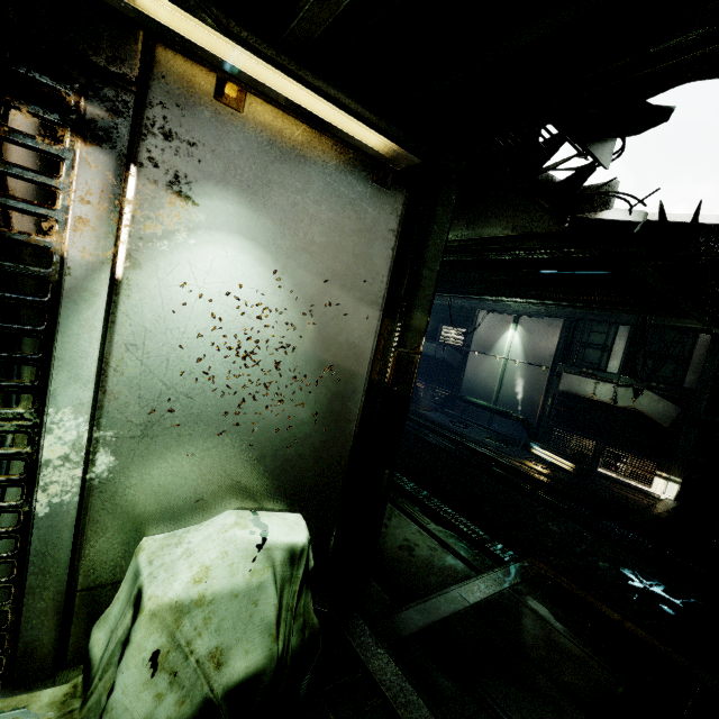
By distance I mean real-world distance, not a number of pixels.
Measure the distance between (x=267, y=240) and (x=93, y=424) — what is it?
1.28m

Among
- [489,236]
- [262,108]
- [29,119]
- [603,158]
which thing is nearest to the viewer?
[29,119]

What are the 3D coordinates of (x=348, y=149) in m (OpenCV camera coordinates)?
(-0.07, -1.28, 2.20)

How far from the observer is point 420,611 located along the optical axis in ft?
12.0

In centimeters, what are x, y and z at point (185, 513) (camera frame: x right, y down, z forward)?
(-100, 89, 207)

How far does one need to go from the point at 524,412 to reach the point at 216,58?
43.5 feet

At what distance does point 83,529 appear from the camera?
1.79 meters

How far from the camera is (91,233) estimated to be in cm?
156

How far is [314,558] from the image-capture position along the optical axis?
2.69 m

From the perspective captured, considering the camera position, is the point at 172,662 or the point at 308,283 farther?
the point at 308,283

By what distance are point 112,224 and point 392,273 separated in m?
1.66

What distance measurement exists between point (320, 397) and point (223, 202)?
129 centimetres

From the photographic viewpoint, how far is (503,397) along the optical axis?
1342 cm

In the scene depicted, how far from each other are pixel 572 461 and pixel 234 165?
10765mm

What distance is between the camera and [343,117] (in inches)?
77.5

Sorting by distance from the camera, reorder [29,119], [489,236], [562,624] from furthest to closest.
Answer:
[489,236]
[562,624]
[29,119]

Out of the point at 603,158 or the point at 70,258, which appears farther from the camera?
the point at 603,158

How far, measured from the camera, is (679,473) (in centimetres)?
912

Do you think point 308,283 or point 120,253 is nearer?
point 120,253

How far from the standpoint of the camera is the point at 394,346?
2732mm

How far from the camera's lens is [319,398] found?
7.99 ft

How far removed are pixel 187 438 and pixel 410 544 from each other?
13.2 ft

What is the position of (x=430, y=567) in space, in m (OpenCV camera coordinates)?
(0.90, 2.64, 4.55)
